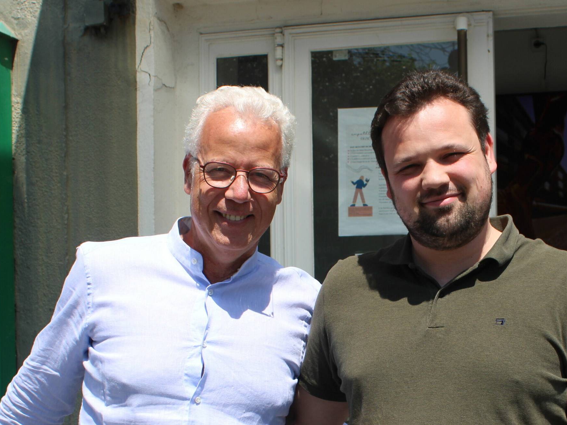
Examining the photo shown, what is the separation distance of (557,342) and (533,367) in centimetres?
9

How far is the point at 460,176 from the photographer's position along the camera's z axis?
1488 mm

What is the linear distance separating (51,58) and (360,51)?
1.80 m

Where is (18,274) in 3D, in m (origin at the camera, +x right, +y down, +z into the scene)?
(-1.55, 0.36, 3.10)

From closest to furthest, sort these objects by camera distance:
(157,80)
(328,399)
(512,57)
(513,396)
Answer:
(513,396) < (328,399) < (157,80) < (512,57)

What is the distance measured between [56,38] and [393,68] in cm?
196

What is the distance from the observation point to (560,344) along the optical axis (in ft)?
4.27

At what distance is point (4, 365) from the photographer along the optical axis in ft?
9.75

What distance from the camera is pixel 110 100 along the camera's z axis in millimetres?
2978

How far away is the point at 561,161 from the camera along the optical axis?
14.2ft

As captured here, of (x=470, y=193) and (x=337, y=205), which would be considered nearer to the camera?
(x=470, y=193)

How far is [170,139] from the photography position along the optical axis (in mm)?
3048

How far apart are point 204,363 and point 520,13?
95.1 inches

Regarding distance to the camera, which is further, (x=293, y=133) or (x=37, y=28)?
(x=37, y=28)

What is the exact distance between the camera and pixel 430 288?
59.5 inches

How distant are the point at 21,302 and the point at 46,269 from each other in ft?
0.82

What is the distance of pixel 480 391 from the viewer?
132 cm

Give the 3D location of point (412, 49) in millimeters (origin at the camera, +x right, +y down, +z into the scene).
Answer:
(718, -909, 2894)

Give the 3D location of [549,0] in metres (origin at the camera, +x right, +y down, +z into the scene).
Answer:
(1.37, -1.09, 2.66)

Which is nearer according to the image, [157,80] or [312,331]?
[312,331]

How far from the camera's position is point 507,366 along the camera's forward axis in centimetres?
131

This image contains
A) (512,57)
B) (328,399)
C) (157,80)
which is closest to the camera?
(328,399)

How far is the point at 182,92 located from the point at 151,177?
58 centimetres
